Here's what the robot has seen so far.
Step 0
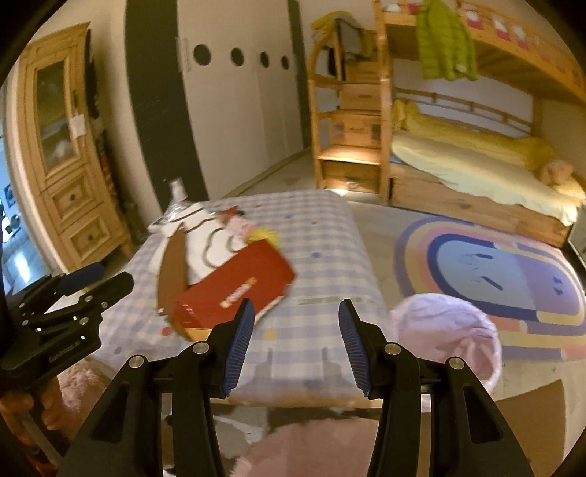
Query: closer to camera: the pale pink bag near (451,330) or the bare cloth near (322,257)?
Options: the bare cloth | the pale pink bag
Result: the bare cloth
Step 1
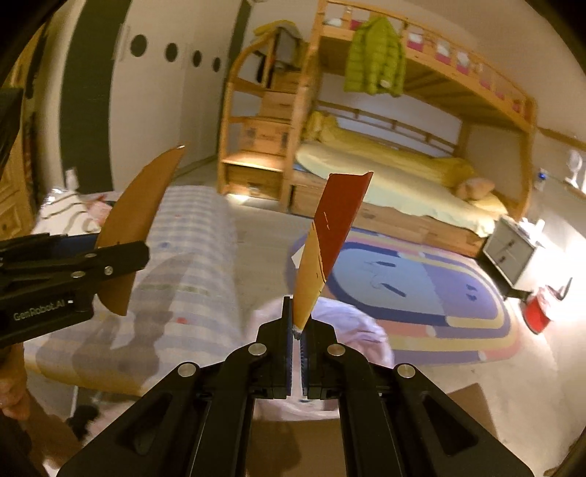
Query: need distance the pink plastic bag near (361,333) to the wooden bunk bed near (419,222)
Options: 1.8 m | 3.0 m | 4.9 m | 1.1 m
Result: 1.1 m
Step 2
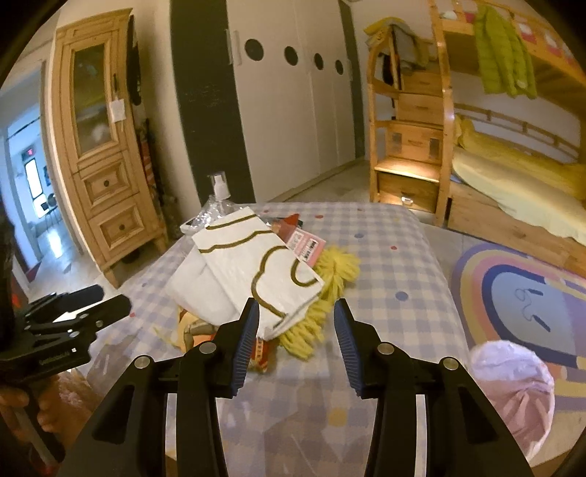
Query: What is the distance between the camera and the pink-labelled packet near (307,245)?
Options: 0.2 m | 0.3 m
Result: 0.2 m
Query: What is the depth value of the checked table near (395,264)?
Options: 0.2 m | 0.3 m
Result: 0.3 m
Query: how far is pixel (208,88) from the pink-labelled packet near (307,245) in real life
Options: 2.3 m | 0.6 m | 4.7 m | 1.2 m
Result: 1.2 m
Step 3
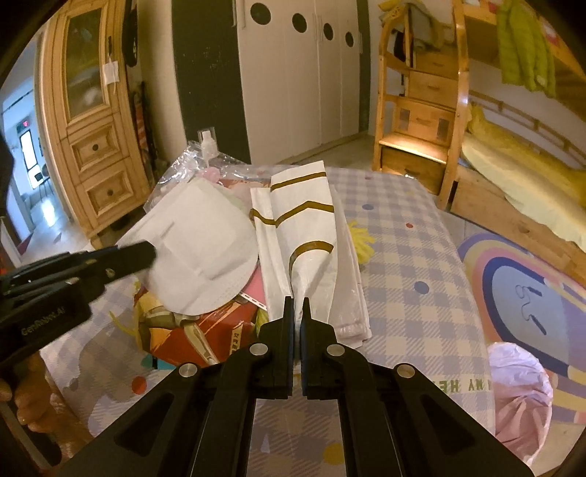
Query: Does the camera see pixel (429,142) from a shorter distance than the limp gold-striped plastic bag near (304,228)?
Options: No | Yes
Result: No
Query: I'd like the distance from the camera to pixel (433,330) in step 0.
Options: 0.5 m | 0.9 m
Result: 0.5 m
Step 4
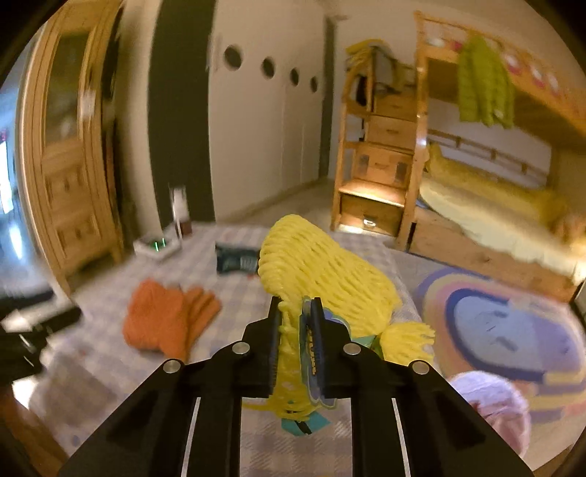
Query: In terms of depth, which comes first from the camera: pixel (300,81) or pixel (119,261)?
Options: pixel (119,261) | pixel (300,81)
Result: pixel (119,261)
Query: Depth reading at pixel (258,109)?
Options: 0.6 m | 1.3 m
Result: 1.3 m
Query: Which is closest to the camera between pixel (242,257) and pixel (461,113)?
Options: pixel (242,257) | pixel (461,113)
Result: pixel (242,257)
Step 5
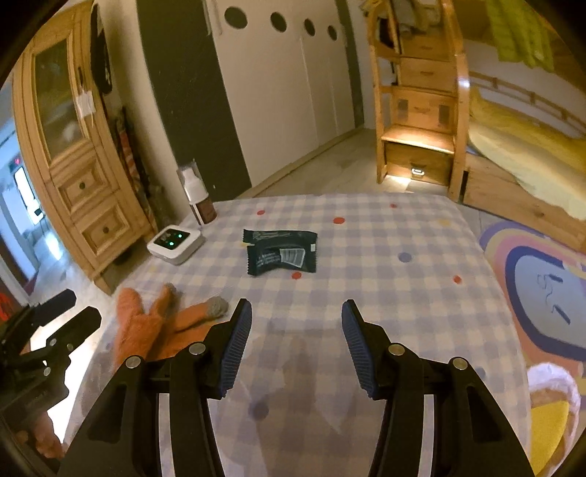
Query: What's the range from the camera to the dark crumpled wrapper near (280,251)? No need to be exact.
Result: 0.2 m
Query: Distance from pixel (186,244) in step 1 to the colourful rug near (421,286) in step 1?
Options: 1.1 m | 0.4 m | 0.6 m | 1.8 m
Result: 1.1 m
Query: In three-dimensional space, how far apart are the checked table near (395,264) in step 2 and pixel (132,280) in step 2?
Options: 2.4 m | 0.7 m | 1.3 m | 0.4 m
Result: 1.3 m
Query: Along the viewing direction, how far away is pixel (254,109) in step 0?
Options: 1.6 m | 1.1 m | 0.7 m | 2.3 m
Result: 1.6 m
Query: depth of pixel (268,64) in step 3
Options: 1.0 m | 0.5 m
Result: 1.0 m
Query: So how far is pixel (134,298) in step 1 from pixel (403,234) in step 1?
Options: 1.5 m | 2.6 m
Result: 1.5 m
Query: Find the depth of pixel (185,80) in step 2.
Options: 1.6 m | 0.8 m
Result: 0.8 m
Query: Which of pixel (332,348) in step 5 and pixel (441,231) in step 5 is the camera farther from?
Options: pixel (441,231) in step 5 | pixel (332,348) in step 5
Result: pixel (441,231) in step 5
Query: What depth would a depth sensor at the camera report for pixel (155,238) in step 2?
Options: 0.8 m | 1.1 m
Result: 1.1 m
